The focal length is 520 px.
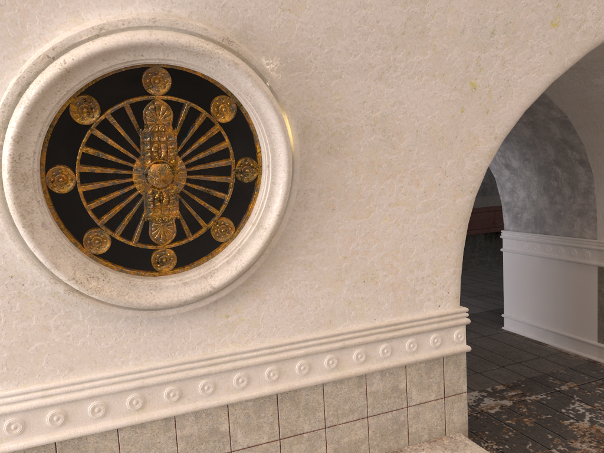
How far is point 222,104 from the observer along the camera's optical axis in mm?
2126

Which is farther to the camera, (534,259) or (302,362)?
(534,259)

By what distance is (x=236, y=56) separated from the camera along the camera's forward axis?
79.7 inches

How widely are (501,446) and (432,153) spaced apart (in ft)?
7.88

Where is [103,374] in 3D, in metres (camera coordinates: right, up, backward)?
(-0.86, -0.64, -2.27)

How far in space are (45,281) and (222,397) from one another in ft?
3.14

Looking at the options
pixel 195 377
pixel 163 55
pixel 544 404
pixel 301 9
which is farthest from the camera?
pixel 544 404

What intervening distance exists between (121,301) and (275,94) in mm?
1067

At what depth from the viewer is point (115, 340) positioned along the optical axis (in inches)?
89.8

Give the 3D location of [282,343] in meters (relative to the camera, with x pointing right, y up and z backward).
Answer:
(-0.09, -0.58, -2.57)

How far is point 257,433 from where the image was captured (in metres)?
2.57

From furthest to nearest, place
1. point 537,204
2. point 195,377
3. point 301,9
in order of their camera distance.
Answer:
point 537,204 → point 195,377 → point 301,9

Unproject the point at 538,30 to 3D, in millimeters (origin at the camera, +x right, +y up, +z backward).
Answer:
(1145, 948, -2535)

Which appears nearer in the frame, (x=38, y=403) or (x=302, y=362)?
(x=38, y=403)

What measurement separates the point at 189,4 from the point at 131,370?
1539 mm

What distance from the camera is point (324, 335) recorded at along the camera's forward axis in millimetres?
2654

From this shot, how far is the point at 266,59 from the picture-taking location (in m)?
2.13

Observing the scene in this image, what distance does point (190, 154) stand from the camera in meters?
2.64

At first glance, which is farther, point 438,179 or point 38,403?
point 438,179

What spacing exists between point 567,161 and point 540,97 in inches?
32.7

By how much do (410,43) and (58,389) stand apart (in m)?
2.13

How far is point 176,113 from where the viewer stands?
2.54 metres

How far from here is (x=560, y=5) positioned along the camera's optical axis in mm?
2494
